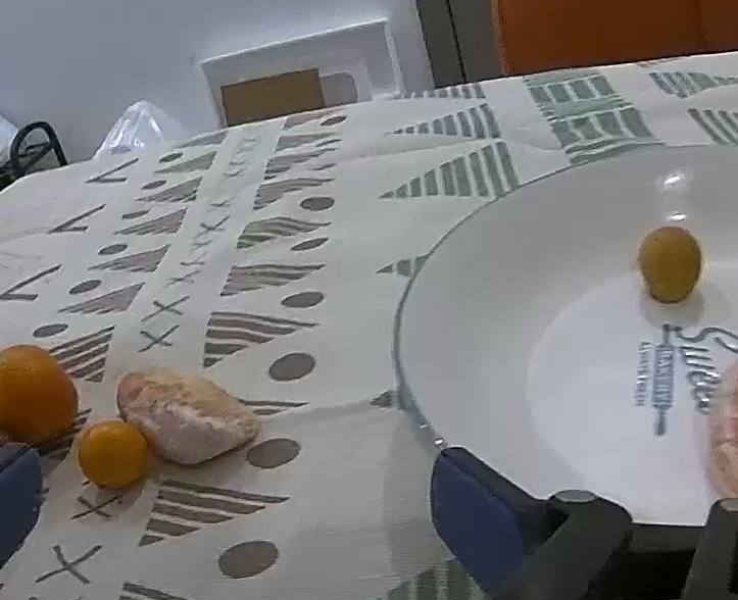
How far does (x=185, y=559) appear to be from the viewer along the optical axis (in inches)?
8.72

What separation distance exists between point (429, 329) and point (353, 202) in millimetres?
178

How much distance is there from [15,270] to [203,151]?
0.171 meters

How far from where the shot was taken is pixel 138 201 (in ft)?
1.605

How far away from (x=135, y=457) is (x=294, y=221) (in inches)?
7.20

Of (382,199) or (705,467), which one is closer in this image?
(705,467)

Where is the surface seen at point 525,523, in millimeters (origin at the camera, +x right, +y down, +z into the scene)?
(22, 30, 100)

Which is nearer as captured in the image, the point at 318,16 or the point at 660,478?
the point at 660,478

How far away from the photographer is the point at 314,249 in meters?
0.369

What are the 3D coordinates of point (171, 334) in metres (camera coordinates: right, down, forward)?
(-0.085, 0.015, 0.324)

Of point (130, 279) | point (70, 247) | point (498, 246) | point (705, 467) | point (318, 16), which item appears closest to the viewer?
point (705, 467)

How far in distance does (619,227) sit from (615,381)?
74 mm

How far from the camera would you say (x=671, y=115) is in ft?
1.356

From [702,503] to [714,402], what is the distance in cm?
2.9

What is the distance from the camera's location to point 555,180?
0.300 meters

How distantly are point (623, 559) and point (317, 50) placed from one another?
1710 mm

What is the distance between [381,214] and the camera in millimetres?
386

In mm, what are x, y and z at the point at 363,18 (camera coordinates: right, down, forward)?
(3, -637, 1658)

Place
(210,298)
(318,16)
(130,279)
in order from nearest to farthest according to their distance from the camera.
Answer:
(210,298)
(130,279)
(318,16)

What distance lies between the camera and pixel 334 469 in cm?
24.3

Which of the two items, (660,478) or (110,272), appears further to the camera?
(110,272)

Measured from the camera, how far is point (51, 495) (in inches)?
10.16

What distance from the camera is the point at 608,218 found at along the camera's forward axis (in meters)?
0.292
